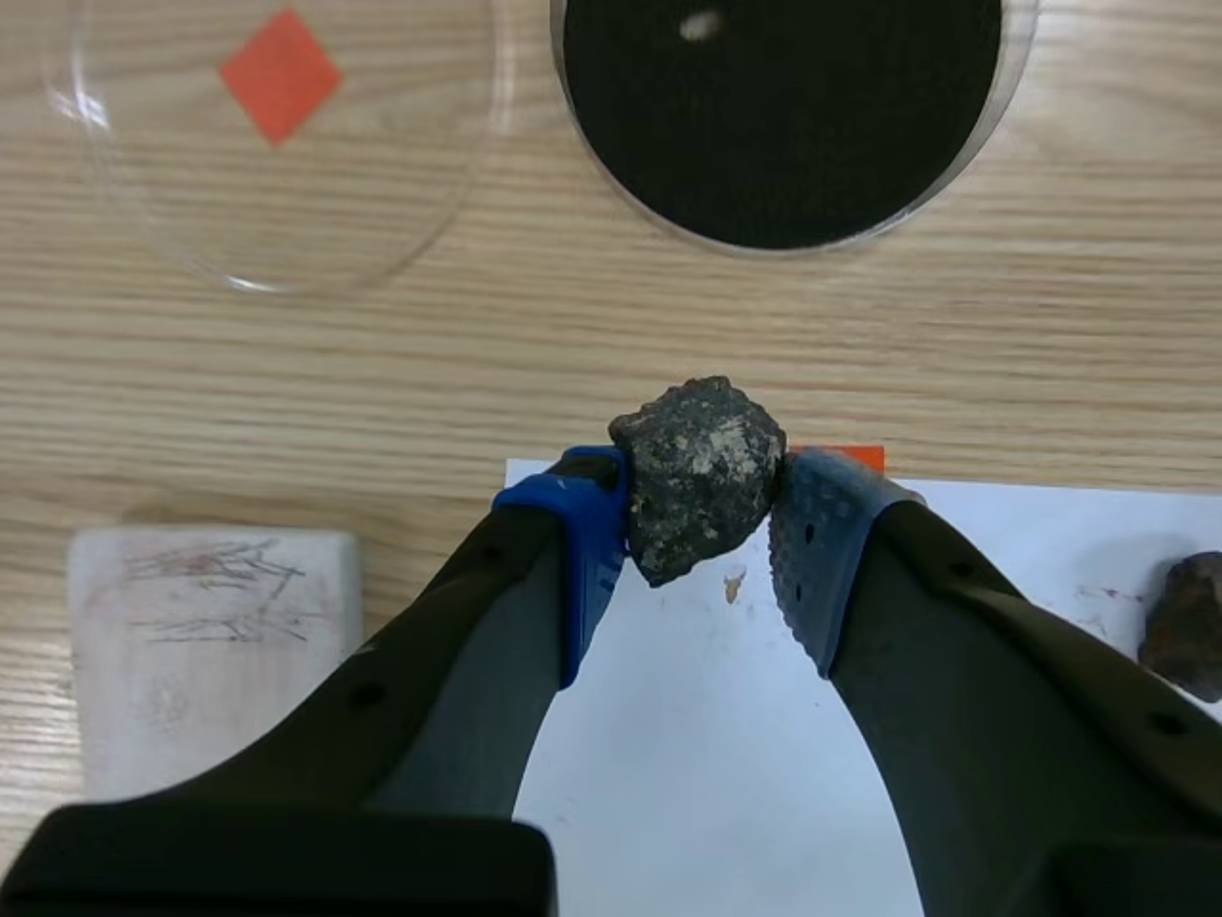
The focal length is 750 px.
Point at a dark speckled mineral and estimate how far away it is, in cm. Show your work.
Position in the image: (707, 449)
Edges: (630, 506), (779, 428)
Size in the image = √((779 - 630)² + (506 - 428)²) = 168 px
Actual size ≈ 2.9 cm
Depth = focal length · actual size / size in the image = 750 · 2.9 / 168 = 12.9 cm
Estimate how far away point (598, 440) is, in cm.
16.3
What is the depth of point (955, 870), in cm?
9.1
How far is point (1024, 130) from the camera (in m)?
0.149
